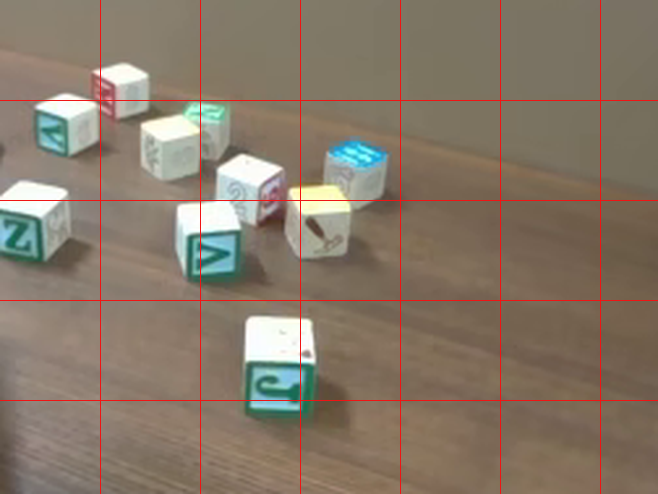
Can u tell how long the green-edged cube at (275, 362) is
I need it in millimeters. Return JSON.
{"value_mm": 42}
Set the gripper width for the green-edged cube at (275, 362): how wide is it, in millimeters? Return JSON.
{"value_mm": 29}
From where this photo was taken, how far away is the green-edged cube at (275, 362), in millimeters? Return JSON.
{"value_mm": 351}
